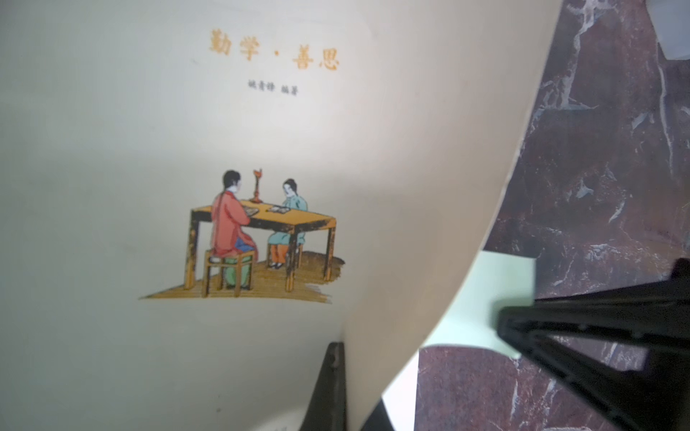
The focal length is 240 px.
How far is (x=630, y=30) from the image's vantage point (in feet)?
0.699

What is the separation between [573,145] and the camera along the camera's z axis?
18.4 centimetres

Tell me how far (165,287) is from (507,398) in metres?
0.210

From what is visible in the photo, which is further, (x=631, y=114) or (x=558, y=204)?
(x=631, y=114)

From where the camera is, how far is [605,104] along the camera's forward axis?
20.0 cm

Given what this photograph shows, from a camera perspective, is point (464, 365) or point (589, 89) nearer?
point (464, 365)

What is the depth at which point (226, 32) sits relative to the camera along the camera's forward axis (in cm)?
9.4

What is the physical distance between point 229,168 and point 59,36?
0.061m

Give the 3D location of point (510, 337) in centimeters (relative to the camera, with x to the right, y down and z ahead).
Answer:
(8.7, 6.0, 12.6)

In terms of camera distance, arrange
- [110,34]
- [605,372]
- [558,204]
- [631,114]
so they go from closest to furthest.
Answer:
[110,34]
[605,372]
[558,204]
[631,114]

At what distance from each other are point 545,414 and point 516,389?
46 mm

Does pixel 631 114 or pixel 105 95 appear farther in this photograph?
pixel 631 114

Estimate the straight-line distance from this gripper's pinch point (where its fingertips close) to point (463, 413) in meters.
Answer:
0.106

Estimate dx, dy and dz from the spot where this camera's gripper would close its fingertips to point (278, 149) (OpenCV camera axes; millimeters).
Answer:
(-28, -75, 5)

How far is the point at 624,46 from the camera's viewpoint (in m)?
0.210

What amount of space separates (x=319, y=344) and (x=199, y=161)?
8.5 cm

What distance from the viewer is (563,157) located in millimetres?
179

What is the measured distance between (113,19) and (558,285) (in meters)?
0.283

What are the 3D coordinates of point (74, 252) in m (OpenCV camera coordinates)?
(-0.087, 0.012, 0.078)

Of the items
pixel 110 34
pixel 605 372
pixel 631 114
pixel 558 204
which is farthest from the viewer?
pixel 631 114

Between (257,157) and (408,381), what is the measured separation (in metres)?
0.128

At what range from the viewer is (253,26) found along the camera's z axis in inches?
3.80

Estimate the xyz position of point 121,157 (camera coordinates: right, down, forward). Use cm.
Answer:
(-7.7, -1.8, 8.3)

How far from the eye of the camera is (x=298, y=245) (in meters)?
0.102

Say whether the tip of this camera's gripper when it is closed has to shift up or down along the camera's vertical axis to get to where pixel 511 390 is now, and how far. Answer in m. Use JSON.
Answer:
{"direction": "down", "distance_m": 0.061}

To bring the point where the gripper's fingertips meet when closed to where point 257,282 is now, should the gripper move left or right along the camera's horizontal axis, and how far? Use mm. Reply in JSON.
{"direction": "left", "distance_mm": 35}

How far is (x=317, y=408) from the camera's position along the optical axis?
2.50 inches
